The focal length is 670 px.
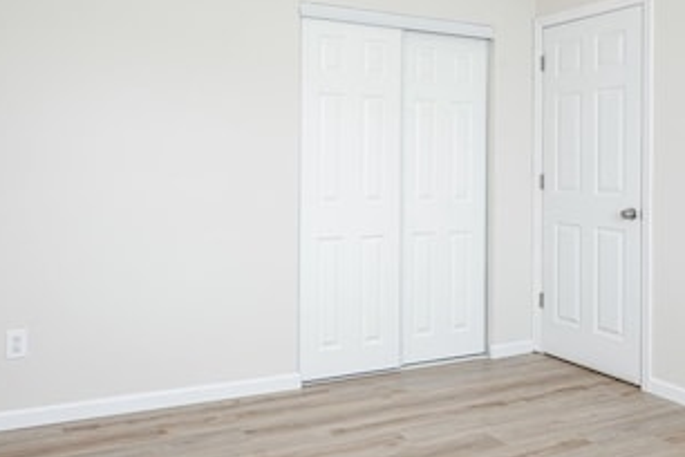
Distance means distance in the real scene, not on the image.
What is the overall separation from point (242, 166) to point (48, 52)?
106 cm

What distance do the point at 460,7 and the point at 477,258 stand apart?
1.59m

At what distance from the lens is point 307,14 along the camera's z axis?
11.9 feet

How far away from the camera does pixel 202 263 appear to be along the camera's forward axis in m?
3.55

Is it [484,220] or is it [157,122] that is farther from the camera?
[484,220]

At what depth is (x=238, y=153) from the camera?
3.57m

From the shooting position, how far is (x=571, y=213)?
13.2 ft

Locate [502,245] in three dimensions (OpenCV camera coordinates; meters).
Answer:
(1.03, 0.10, 4.26)

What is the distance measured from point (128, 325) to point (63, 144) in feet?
3.03

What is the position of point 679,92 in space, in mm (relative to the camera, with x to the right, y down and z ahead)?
(1746, -700, 3276)

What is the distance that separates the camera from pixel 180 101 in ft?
11.2

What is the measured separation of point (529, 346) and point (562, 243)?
2.43 ft

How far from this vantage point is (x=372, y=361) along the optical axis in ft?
13.2

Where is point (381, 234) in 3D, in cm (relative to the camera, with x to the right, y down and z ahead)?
(24, 2, 397)

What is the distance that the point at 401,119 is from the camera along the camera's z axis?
396 centimetres

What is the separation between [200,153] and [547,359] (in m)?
2.47

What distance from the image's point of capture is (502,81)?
4.15 metres

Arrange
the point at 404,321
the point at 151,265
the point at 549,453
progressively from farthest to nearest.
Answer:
the point at 404,321 > the point at 151,265 > the point at 549,453

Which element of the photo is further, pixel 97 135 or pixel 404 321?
pixel 404 321

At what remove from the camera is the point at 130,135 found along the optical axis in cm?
335

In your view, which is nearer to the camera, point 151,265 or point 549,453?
point 549,453

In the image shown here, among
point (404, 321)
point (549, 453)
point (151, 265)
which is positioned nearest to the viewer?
point (549, 453)

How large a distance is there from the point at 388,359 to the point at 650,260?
62.7 inches
